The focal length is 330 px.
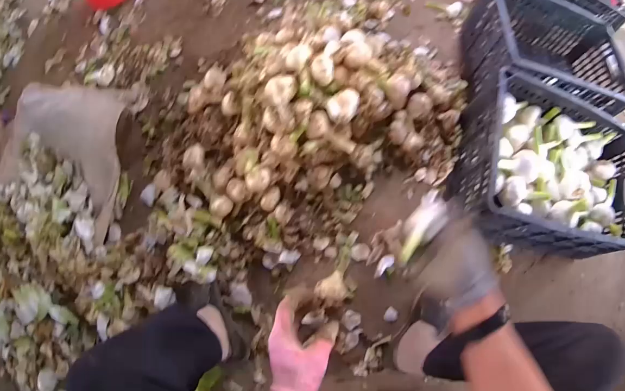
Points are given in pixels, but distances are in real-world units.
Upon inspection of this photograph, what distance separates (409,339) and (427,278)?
24.2 cm

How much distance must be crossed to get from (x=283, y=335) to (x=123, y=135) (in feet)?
2.159

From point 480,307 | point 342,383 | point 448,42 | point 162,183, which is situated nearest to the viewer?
point 480,307

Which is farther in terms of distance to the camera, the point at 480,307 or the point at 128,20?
the point at 128,20

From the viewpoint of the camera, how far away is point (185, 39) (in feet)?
2.710

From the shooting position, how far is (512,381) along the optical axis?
281 mm

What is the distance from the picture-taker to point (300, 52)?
0.599 metres

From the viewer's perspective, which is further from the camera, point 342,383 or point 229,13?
point 229,13

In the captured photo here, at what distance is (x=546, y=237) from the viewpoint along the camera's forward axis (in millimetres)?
574

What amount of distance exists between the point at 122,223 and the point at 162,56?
451 mm

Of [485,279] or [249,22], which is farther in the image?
[249,22]

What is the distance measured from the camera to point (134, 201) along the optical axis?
28.46 inches

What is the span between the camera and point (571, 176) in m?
0.540

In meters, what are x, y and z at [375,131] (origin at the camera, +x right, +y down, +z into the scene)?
(0.138, -0.142, 0.722)

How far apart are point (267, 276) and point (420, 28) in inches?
30.68

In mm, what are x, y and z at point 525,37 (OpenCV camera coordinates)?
(626, -468, 764)

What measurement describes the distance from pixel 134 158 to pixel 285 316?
1.921 feet

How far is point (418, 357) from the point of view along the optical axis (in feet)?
1.984

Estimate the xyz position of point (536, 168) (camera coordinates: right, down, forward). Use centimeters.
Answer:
(41.5, -4.0, 52.1)

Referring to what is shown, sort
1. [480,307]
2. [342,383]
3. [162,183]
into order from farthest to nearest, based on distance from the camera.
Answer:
[162,183]
[342,383]
[480,307]

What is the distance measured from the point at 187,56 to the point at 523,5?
97.7 cm

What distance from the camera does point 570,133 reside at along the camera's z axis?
0.552 m

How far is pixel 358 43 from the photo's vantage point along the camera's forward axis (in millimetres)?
635
